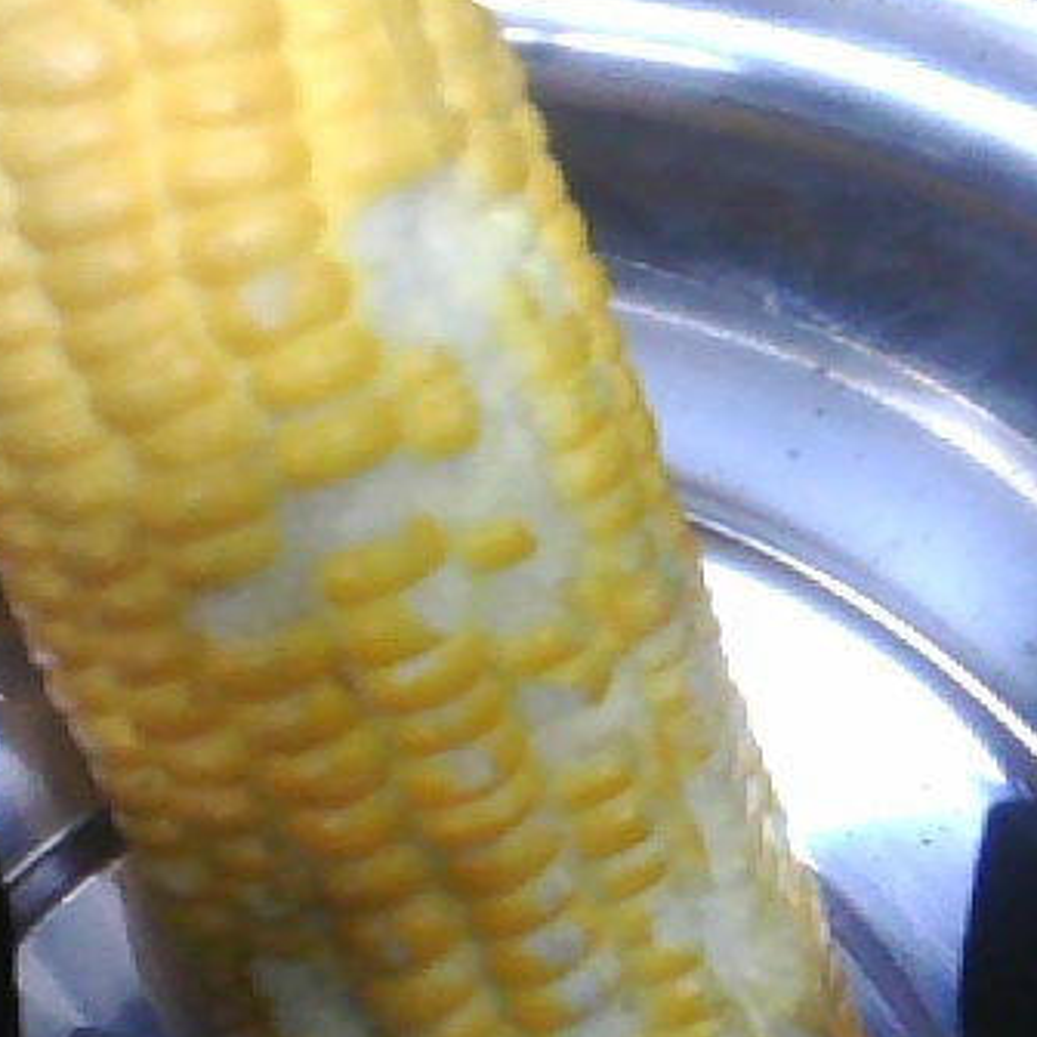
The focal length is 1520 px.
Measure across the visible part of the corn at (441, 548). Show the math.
Actual span ~ 4.2 cm
Opposite edges: (58, 703), (659, 460)
Apparent span = sqrt((659 - 58)**2 + (703 - 460)**2) = 648 px
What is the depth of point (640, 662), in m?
0.10
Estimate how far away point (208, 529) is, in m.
0.09
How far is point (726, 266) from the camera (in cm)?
14.1
